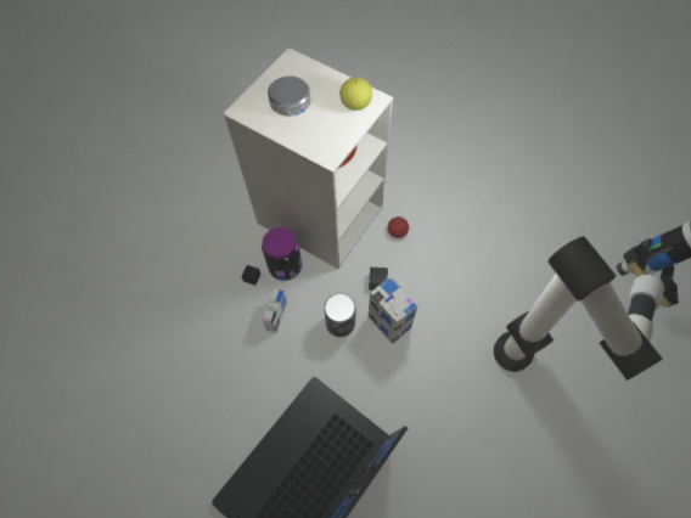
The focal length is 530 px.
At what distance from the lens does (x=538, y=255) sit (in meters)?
1.42

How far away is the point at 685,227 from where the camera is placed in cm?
105.2

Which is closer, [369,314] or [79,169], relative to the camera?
[369,314]

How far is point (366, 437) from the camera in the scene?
120.5cm

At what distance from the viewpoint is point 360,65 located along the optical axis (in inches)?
68.49

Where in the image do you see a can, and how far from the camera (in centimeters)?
[340,315], 123.0 centimeters

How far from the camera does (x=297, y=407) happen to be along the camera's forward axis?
123.6cm

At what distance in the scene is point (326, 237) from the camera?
1282mm

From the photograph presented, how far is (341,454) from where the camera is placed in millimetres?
1189

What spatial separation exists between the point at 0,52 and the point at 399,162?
1.35 meters

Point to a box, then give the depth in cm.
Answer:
(392,310), 118.4 cm

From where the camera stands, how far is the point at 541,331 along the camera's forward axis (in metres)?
1.05

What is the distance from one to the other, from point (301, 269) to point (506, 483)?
0.70 meters

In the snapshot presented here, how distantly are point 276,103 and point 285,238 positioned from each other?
1.158 feet

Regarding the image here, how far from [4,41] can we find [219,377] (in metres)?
1.39

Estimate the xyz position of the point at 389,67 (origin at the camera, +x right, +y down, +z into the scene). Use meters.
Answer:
(0.148, -0.637, 1.734)

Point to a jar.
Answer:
(281, 253)

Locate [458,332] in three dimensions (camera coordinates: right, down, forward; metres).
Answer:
(0.283, 0.184, 1.323)
